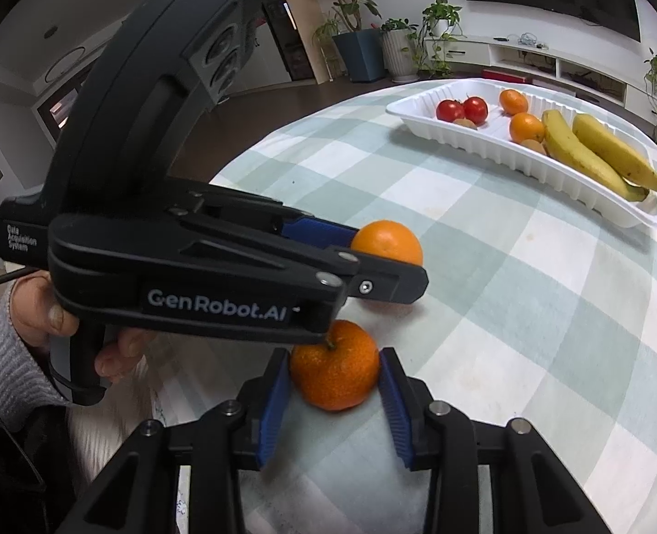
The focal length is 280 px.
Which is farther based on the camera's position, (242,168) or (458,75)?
(458,75)

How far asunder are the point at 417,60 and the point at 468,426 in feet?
7.782

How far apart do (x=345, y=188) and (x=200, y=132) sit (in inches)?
133.32

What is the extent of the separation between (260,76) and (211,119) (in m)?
0.873

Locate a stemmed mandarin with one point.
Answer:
(335, 365)

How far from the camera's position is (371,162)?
0.253m

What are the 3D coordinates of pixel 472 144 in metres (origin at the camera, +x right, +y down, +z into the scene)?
(0.122, -0.107, 0.203)

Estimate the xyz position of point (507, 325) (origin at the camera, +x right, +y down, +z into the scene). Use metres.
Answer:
(0.090, 0.028, 0.118)

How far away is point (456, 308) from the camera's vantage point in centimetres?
13.3

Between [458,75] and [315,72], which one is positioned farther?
[315,72]

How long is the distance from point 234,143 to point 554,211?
2.266m

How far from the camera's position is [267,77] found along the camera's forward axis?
3.017 metres

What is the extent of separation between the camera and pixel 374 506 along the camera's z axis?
0.270 feet

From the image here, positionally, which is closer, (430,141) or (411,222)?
(411,222)

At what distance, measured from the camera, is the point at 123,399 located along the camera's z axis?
150 mm

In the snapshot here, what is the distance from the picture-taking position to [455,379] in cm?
11.0

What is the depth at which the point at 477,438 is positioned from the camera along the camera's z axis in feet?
0.198

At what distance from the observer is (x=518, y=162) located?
0.173 meters
